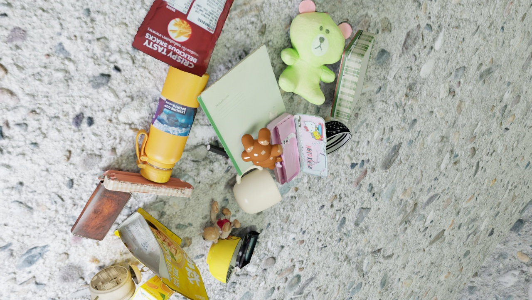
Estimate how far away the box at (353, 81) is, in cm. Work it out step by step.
Endpoints: (361, 30), (339, 121)
Physical size ≈ 22.7 cm
Size in the image = √((361 - 339)² + (121 - 30)²) = 94 px
Focal length ≈ 380 px
Distance = focal length · physical size / size in the image = 380 · 22.7 / 94 = 91.8 cm
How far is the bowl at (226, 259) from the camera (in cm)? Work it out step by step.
Endpoints: (233, 235), (220, 281)
Physical size ≈ 12.1 cm
Size in the image = √((233 - 220)² + (281 - 235)²) = 48 px
Distance = focal length · physical size / size in the image = 380 · 12.1 / 48 = 95.8 cm
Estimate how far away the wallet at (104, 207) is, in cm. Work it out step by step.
Endpoints: (71, 232), (131, 193)
Physical size ≈ 14.5 cm
Size in the image = √((131 - 71)² + (232 - 193)²) = 72 px
Distance = focal length · physical size / size in the image = 380 · 14.5 / 72 = 76.5 cm
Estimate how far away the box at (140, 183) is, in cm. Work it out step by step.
Endpoints: (98, 178), (192, 189)
Physical size ≈ 19.4 cm
Size in the image = √((192 - 98)² + (189 - 178)²) = 95 px
Distance = focal length · physical size / size in the image = 380 · 19.4 / 95 = 77.6 cm
